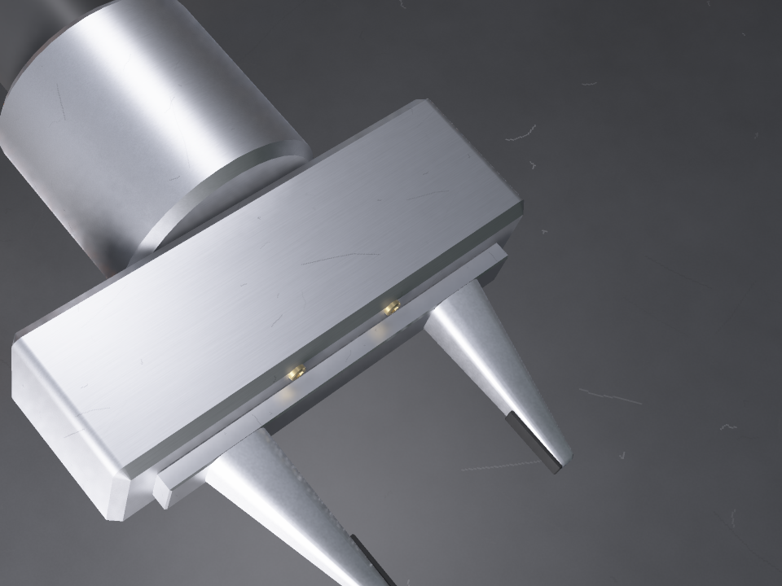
[request] how far away is the spot at pixel 67,155 from the camera in this shot
[reply] About 35.6 cm from the camera.
[request] Say whether the spot at pixel 299,264 is located less than 84 cm from the camera that shot this. Return a boolean.
[reply] true
[request] How far is the spot at pixel 239,377 away from the spot at pixel 299,264?
[reply] Around 3.8 cm.
